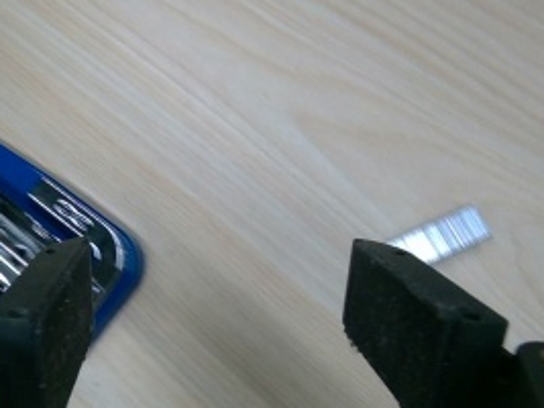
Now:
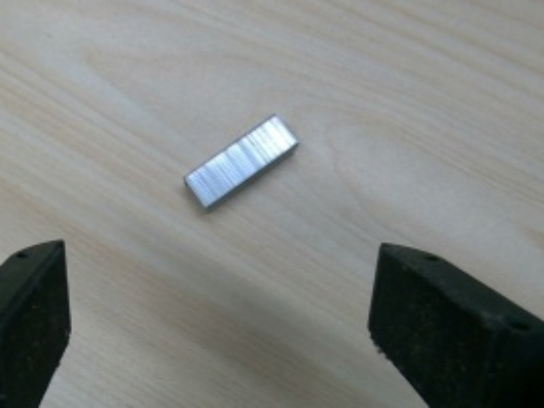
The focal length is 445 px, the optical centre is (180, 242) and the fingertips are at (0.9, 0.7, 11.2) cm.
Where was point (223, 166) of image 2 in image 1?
[415, 241]
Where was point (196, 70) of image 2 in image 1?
[396, 150]
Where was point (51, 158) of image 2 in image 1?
[255, 201]
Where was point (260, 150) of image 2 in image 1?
[453, 232]
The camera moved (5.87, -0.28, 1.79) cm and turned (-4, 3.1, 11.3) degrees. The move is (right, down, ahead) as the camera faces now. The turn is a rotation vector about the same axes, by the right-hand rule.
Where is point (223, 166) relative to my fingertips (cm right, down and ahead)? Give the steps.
In image 1: (415, 241)
Lens distortion: small
Without the rotation = (415, 241) rotated by (4, -3.1, -11.3) degrees = (379, 168)
Shift in x = 379 - 223 = 156 px
Pixels from centre = 379 - 180 = 199 px
Depth = (focal length × move right - pixels from centre × move ahead) / shift = (445 × 5.87 - 199 × 1.79) / 156 = (2612.15 - 356.21) / 156 = 2255.94 / 156 = 14.5 cm
Right of the camera = (x - centre x) × depth / focal length = (223 - 180) × 14.5 / 445 = 1.4 cm
Down from the camera = (y - centre y) × depth / focal length = (166 - 242) × 14.5 / 445 = -2.5 cm
Offset = (right, down, depth) - fingertips = (1.4, -2.5, 14.5) - (0.9, 0.7, 11.2) = (0.5, -3.2, 3.3) cm
Would the fingertips close on that exact spot? no
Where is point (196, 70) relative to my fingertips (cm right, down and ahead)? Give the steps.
In image 1: (396, 150)
Lens distortion: small
Without the rotation = (396, 150) rotated by (4, -3.1, -11.3) degrees = (346, 81)
Shift in x = 346 - 196 = 150 px
Pixels from centre = 346 - 180 = 166 px
Depth = (focal length × move right - pixels from centre × move ahead) / shift = (445 × 5.87 - 166 × 1.79) / 150 = (2612.15 - 297.14) / 150 = 2315.01 / 150 = 15.4 cm
Right of the camera = (x - centre x) × depth / focal length = (196 - 180) × 15.4 / 445 = 0.6 cm
Down from the camera = (y - centre y) × depth / focal length = (70 - 242) × 15.4 / 445 = -6.0 cm
Offset = (right, down, depth) - fingertips = (0.6, -6.0, 15.4) - (0.9, 0.7, 11.2) = (-0.3, -6.7, 4.2) cm
Would the fingertips close on that exact spot? no
